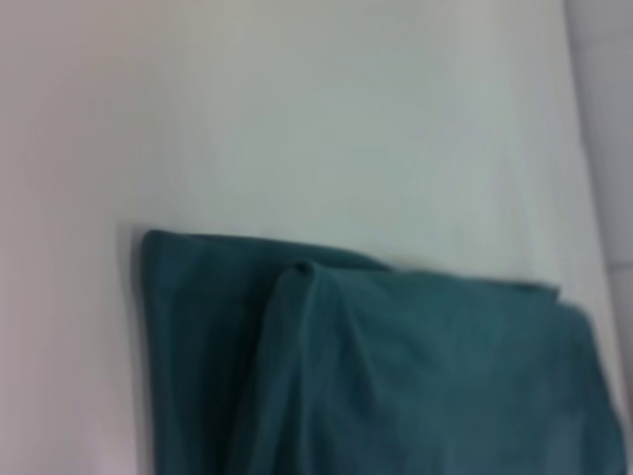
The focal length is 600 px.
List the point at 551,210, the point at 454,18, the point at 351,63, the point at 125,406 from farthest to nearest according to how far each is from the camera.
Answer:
1. the point at 551,210
2. the point at 454,18
3. the point at 351,63
4. the point at 125,406

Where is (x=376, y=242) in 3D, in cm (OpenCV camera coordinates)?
(3.8, 0.1, 34.3)

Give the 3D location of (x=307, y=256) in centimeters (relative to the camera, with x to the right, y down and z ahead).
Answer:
(-0.1, 0.7, 27.6)

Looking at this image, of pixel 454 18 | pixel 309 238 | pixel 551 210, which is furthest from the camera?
pixel 551 210

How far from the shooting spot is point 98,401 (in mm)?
184

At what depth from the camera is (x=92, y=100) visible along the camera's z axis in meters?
0.200

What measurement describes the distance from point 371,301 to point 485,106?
334 millimetres

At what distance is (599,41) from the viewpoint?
3.234 feet

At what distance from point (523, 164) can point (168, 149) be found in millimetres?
501

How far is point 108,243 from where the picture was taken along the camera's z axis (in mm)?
195

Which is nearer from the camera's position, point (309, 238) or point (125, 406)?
point (125, 406)

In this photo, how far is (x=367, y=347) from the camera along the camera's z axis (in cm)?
28.2

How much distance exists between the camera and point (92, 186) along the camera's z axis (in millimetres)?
194

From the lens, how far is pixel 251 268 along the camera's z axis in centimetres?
24.6

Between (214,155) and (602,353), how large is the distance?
0.724m

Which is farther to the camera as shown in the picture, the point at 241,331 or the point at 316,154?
the point at 316,154

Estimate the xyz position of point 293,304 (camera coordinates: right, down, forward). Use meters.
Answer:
(-0.006, 0.024, 0.230)

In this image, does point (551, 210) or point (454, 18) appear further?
point (551, 210)

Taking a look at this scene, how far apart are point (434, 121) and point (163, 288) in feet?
0.985

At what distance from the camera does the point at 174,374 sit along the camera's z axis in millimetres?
207

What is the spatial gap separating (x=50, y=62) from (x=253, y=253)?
10.3cm

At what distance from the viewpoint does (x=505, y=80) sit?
64.1 cm

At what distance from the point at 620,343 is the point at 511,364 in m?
0.544
